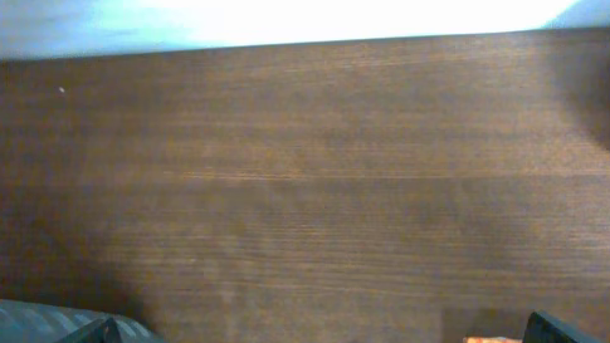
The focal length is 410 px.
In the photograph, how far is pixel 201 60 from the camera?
44.8 centimetres

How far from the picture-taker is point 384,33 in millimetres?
415

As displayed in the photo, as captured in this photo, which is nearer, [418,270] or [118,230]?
[418,270]

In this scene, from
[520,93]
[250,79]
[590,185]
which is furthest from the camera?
[250,79]

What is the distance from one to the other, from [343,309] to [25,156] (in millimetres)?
368

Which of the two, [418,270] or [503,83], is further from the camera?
[503,83]

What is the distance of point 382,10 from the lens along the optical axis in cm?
38.7

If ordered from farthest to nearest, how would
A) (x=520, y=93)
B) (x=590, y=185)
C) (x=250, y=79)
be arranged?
1. (x=250, y=79)
2. (x=520, y=93)
3. (x=590, y=185)

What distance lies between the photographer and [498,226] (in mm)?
341

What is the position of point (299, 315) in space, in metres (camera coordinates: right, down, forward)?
(-0.004, 0.124, 0.344)

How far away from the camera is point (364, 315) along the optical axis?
13.20 inches

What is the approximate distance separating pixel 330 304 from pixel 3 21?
1.432 feet

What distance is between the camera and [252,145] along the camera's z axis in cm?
40.5

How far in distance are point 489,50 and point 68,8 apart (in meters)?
0.413

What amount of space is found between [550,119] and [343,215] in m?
0.208

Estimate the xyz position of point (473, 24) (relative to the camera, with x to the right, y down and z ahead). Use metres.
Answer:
(0.164, -0.142, 0.394)

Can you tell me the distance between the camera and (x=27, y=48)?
477 mm

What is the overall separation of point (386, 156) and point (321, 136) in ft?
0.215

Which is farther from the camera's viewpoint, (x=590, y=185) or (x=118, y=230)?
(x=118, y=230)

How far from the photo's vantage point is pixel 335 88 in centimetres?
41.0

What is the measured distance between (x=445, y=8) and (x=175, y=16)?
26.0cm

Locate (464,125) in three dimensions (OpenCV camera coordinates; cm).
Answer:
(14.9, -4.3, 37.6)

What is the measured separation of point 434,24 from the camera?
1.306ft
